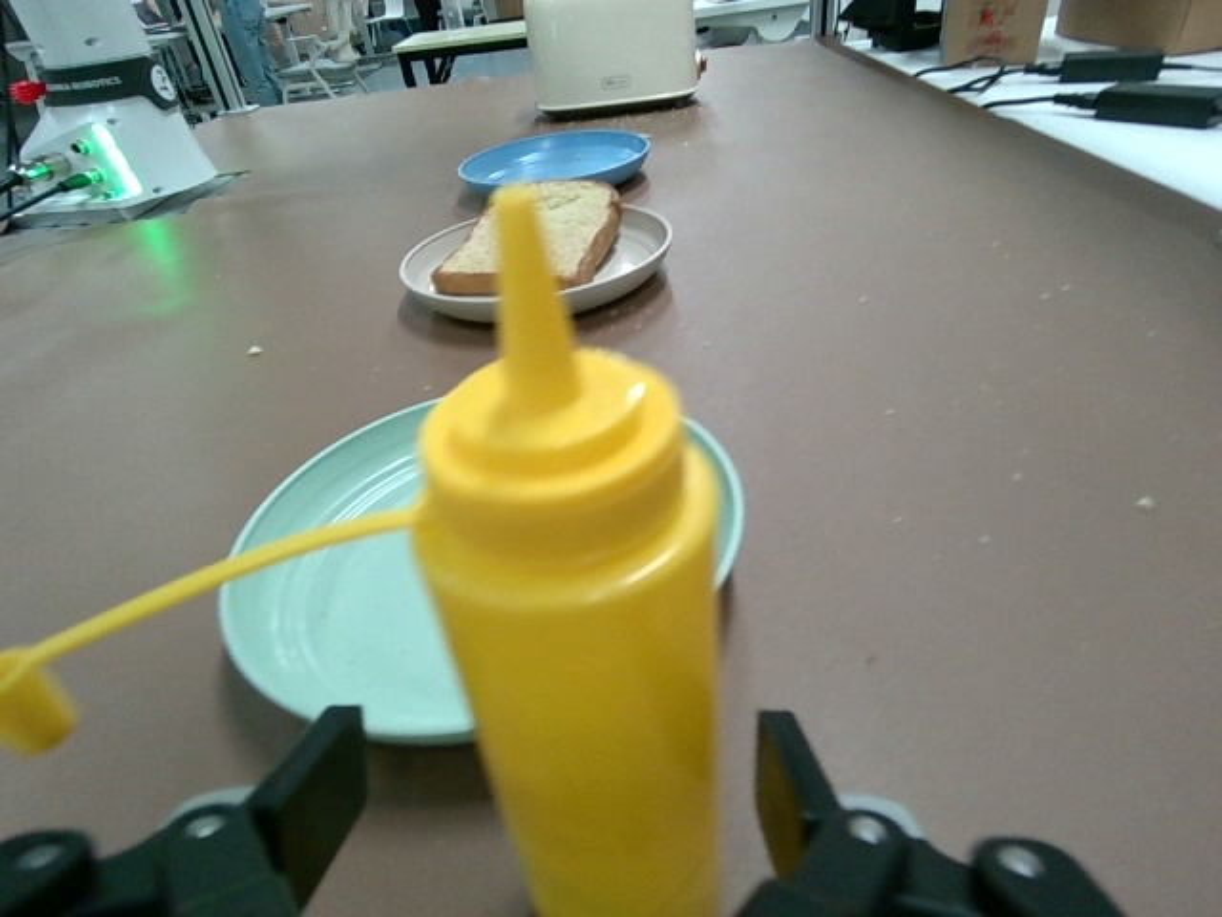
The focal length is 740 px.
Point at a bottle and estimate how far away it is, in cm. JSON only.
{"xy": [566, 526], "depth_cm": 9.2}
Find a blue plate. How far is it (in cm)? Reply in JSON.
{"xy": [575, 151], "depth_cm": 81.9}
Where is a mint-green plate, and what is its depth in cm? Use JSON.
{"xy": [337, 625], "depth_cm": 27.5}
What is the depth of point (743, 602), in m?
0.272
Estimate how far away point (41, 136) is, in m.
0.843
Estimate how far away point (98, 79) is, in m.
0.822
